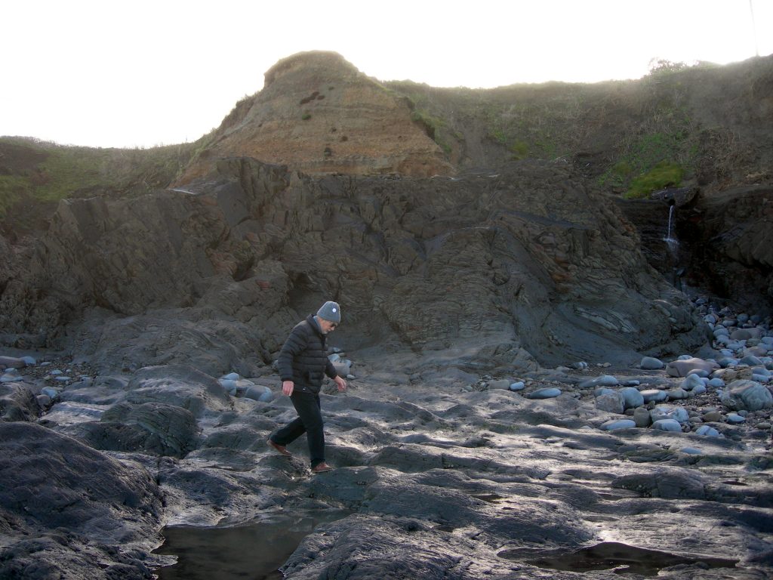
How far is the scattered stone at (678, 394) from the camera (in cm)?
926.6
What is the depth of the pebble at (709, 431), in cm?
737.9
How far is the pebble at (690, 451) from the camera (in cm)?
661.5
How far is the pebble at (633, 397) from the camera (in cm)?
911.7
